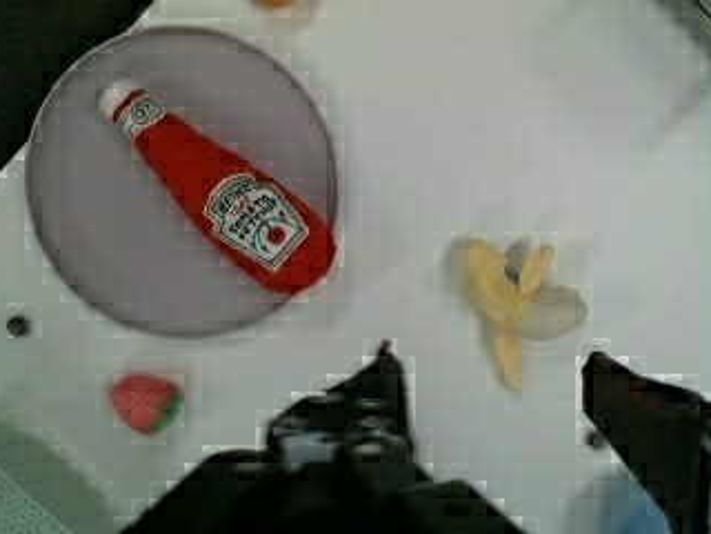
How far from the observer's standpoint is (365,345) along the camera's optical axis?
581 mm

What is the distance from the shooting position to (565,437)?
1.898 feet

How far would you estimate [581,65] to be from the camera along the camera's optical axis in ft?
1.932

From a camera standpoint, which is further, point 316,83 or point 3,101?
point 3,101

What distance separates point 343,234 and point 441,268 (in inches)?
3.48

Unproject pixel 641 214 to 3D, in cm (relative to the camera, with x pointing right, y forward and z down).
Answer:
(24.4, 58.4, -4.5)

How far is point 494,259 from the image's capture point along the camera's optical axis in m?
0.571

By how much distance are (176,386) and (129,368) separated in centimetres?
4.2

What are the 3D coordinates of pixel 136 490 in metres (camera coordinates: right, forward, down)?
(-0.182, 0.576, 0.185)

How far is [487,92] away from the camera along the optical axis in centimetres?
58.7

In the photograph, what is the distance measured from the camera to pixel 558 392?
0.579 meters

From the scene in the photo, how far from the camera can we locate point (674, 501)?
0.445ft

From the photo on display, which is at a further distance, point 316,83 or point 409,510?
point 316,83

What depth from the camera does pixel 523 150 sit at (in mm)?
585

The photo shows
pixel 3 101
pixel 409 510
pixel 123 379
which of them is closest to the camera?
pixel 409 510

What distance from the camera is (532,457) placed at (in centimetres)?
57.7

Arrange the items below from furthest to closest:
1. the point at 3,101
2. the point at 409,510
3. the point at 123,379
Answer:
the point at 3,101 → the point at 123,379 → the point at 409,510

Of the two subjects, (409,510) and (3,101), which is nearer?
(409,510)

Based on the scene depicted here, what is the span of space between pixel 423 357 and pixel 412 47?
265 mm

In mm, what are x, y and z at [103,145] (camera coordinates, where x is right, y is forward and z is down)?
(-210, 574, -101)

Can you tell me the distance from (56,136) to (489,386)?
16.22 inches

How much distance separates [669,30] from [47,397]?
2.013 ft

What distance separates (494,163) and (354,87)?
0.447ft
